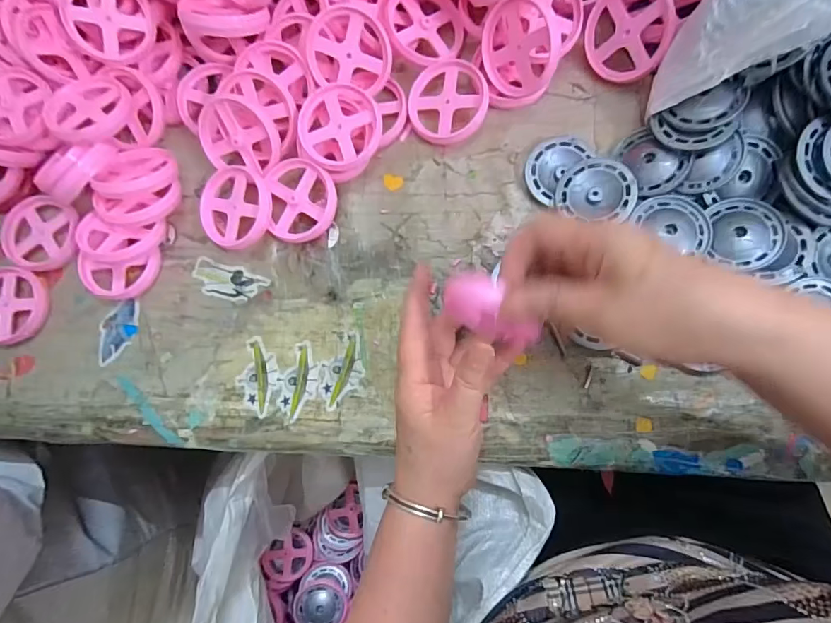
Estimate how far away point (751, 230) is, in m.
0.329
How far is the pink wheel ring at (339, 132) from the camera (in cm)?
36.5
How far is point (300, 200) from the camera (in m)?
0.364
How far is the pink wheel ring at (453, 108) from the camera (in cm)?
37.5
